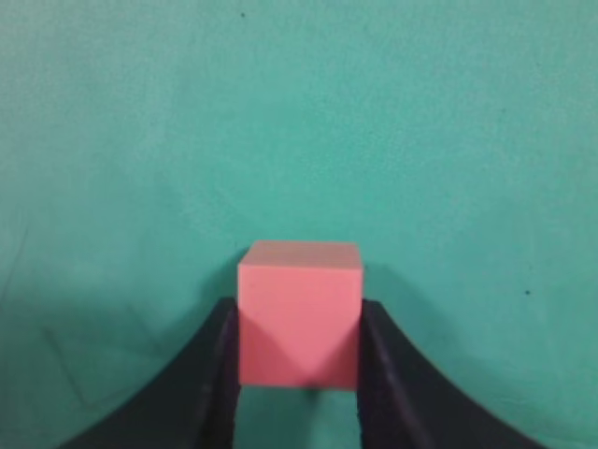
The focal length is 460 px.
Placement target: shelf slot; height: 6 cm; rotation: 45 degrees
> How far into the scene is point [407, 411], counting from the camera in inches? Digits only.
2.8
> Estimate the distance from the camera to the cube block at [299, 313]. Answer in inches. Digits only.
4.3
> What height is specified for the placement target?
6 cm
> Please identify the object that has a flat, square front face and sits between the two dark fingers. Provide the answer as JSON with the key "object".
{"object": "block"}
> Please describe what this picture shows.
The picture shows a reddish-pink block positioned between two dark gripper fingers against a plain teal-green surface.
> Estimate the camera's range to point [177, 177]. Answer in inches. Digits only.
6.1
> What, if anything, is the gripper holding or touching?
A reddish-pink block
